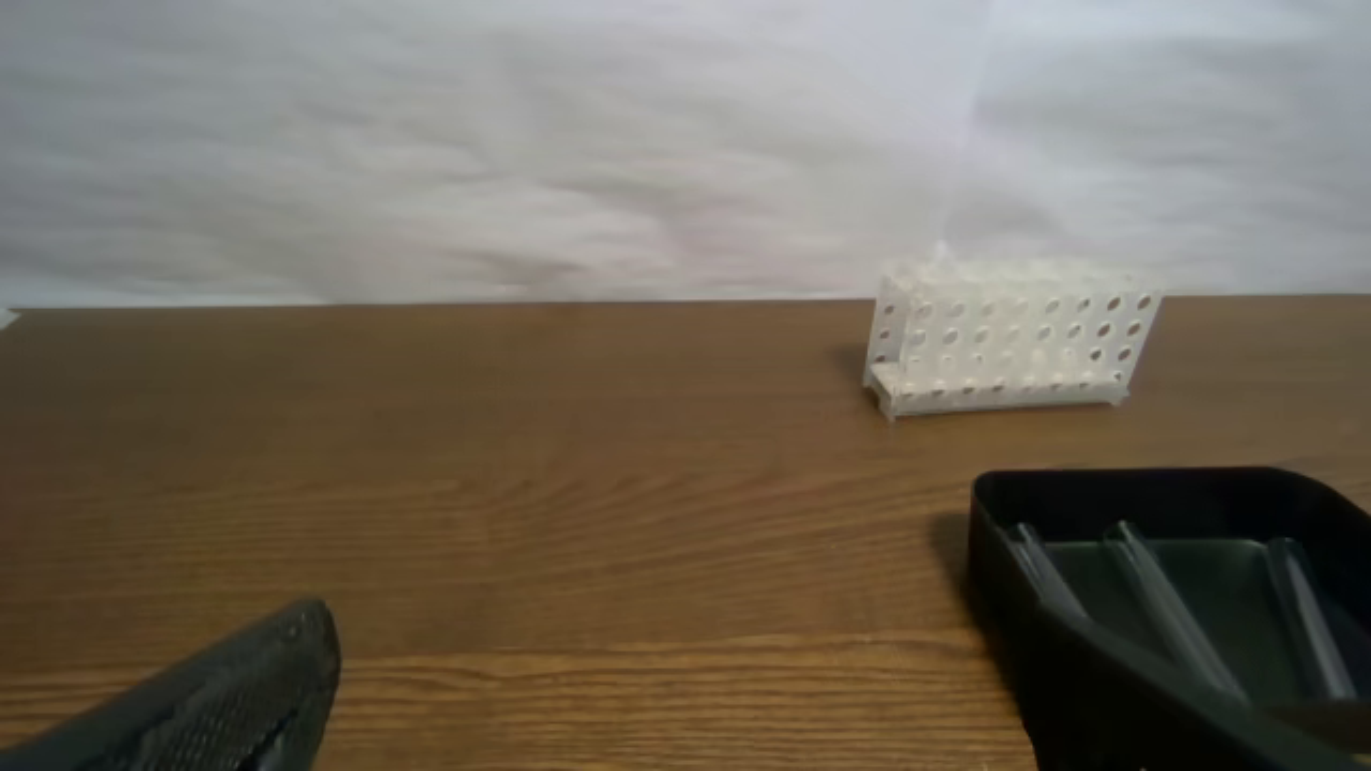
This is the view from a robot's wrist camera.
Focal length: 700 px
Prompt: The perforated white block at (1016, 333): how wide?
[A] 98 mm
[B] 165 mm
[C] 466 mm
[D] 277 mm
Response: A

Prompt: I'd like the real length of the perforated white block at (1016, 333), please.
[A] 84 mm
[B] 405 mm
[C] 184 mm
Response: C

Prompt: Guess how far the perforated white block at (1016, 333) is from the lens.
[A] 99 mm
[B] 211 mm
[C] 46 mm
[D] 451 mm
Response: D

